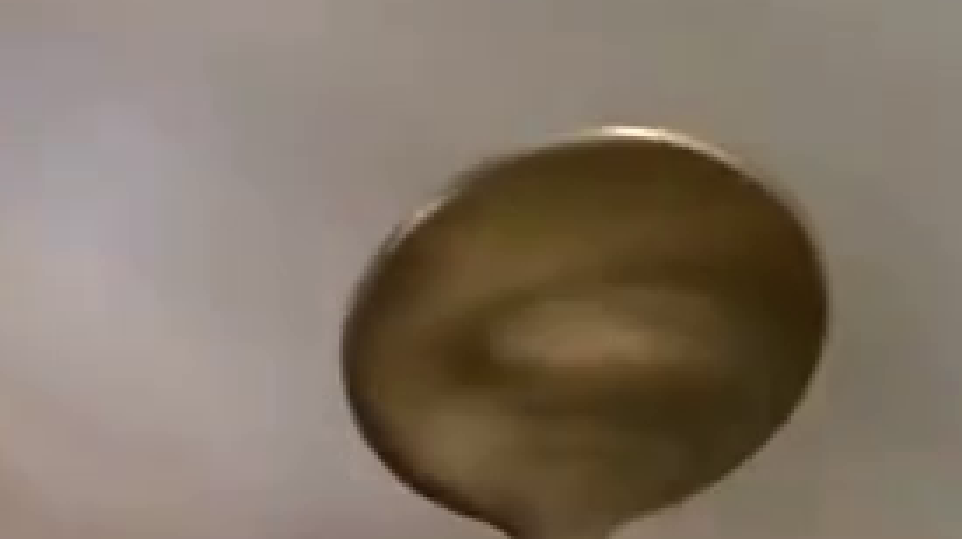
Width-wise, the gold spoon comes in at 0.04 metres.
